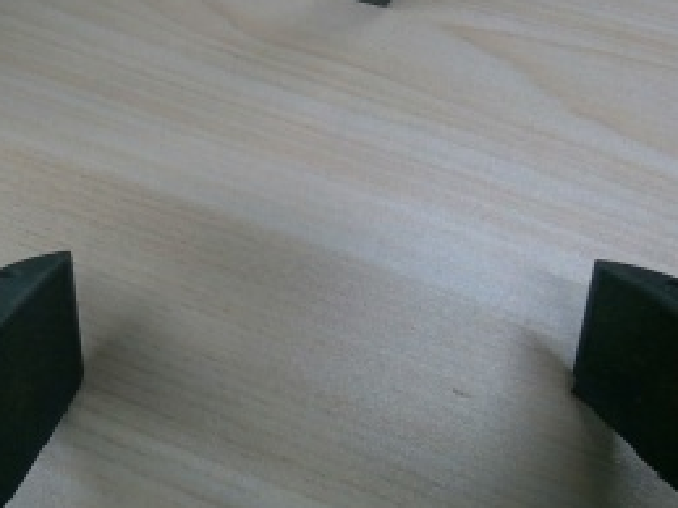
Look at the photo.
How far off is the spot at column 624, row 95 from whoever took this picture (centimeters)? around 17.6 cm
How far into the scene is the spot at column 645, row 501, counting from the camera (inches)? around 4.2 in
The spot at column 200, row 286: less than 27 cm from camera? yes
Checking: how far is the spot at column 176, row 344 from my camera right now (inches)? around 5.1 in
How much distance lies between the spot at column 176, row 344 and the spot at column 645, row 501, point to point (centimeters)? around 9.7 cm
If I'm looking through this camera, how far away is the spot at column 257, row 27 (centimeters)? around 17.3 cm
